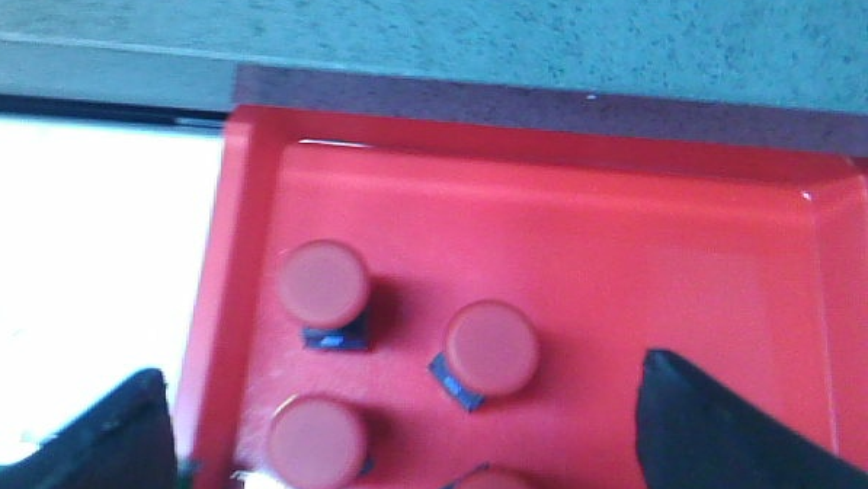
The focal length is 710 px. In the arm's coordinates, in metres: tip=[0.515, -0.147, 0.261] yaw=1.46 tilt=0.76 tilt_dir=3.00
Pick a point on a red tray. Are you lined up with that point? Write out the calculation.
Red tray: at (714, 253)
Going straight down, the gripper lands at: (399, 487)
Offset right in the picture ~ 0.162 m
Offset up in the picture ~ 0.109 m
Picture right, in the arm's axes = (cos(yaw), sin(yaw)) = (cos(1.46), sin(1.46)) = (0.111, 0.994)
Picture up, in the arm's axes = (-sin(yaw), cos(yaw)) = (-0.994, 0.111)
Move = offset right * picture right + offset up * picture up = 0.162 * (0.111, 0.994) + 0.109 * (-0.994, 0.111) = (-0.090, 0.173) m
Goal = tip + move = (0.515, -0.147) + (-0.090, 0.173) = (0.425, 0.026) m
Length of the move = sqrt((-0.090)**2 + 0.173**2) = 0.195 m
Lined up (within 0.02 m)? 0.195 >= 0.02, so no
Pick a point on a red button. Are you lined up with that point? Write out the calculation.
Red button: at (317, 438)
Going straight down, the gripper lands at: (399, 487)
Offset right in the picture ~ -0.031 m
Offset up in the picture ~ 0.014 m
Picture right, in the arm's axes = (cos(yaw), sin(yaw)) = (cos(1.46), sin(1.46)) = (0.111, 0.994)
Picture up, in the arm's axes = (-sin(yaw), cos(yaw)) = (-0.994, 0.111)
Move = offset right * picture right + offset up * picture up = -0.031 * (0.111, 0.994) + 0.014 * (-0.994, 0.111) = (-0.017, -0.029) m
Goal = tip + move = (0.515, -0.147) + (-0.017, -0.029) = (0.498, -0.176) m
Length of the move = sqrt((-0.017)**2 + (-0.029)**2) = 0.034 m
Lined up (within 0.02 m)? 0.034 >= 0.02, so no
